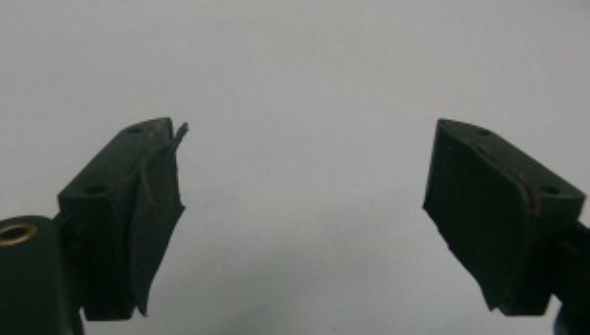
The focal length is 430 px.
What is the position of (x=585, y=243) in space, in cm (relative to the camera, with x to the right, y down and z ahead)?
(5.0, 1.3, 7.5)

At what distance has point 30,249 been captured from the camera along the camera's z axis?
0.066 meters

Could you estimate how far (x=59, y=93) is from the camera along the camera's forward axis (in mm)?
176

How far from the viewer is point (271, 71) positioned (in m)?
0.204

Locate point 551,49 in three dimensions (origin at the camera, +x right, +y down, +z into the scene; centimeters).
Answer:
(15.0, -6.9, 25.4)

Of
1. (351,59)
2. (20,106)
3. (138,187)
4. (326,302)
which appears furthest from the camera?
(351,59)

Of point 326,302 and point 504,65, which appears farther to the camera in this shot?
point 504,65

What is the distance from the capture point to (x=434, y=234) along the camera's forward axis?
0.522 ft

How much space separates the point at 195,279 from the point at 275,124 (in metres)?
0.077

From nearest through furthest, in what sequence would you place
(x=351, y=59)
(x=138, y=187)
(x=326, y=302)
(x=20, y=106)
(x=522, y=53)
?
(x=138, y=187) < (x=326, y=302) < (x=20, y=106) < (x=351, y=59) < (x=522, y=53)

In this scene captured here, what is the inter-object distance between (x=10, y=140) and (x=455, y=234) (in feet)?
0.518

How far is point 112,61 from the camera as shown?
0.193 meters

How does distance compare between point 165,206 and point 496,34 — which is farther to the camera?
point 496,34

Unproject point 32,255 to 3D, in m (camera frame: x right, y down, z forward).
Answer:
(-0.041, 0.014, 0.064)

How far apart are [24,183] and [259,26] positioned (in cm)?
13.7

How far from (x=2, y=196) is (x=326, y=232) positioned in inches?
4.43

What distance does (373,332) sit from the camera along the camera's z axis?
0.434ft

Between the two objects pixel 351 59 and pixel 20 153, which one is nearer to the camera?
pixel 20 153

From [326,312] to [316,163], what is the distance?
0.200 ft

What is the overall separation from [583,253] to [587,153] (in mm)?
155

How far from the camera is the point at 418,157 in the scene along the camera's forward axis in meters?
0.183

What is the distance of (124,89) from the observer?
18.2 centimetres

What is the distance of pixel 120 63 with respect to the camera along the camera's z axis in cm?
19.3
